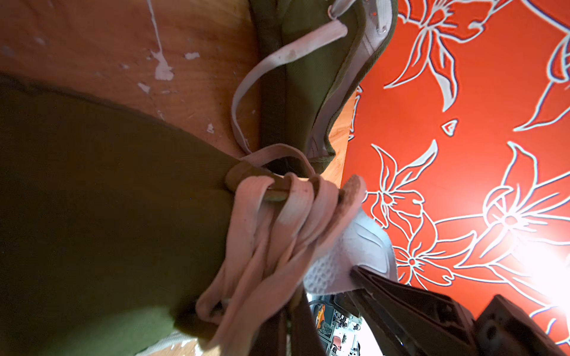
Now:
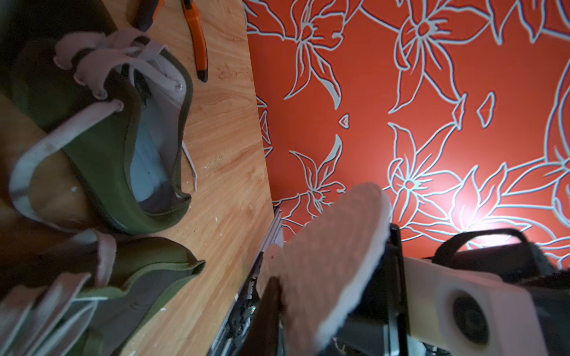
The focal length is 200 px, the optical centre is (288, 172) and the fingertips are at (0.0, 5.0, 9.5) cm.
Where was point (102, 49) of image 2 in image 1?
out of view
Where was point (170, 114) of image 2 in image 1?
[357, 62]
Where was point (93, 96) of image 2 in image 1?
[329, 15]
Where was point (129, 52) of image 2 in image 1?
out of view
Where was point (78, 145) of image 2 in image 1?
[300, 64]
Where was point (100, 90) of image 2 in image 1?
[342, 8]
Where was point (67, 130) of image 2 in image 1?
[311, 41]
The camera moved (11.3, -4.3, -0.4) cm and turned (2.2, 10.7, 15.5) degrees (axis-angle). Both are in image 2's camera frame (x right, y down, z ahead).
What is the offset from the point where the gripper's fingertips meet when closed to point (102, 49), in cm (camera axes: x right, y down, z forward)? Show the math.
Same point in image 1: out of view, so can't triangulate
Depth ~ 13.4 cm
Right of the camera ~ -12.5 cm
Down from the camera ~ -7.7 cm
Offset = (right, down, depth) - fingertips = (-12.5, -7.7, 13.4) - (0.0, 5.0, 9.5) = (-12.5, -12.7, 3.9) cm
Between the fingers? no
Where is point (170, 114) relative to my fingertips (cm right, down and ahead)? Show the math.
Same point in image 1: (357, 62)
Lens distortion: small
Without the rotation = (357, 62) rotated by (-2.2, -10.7, -15.5) degrees = (288, 66)
Shift in x = 288 - 170 = 118 px
Pixels from centre = 288 - 288 = 0 px
Depth = (focal length * move right - pixels from centre * move ahead) / shift = (200 * 11.3 - 0 * (-0.4)) / 118 = (2260 - 0) / 118 = 2260 / 118 = 19.2 cm
Right of the camera ~ -11.3 cm
Down from the camera ~ -5.2 cm
Offset = (right, down, depth) - fingertips = (-11.3, -5.2, 19.2) - (0.0, 5.0, 9.5) = (-11.3, -10.2, 9.7) cm
Between the fingers? no
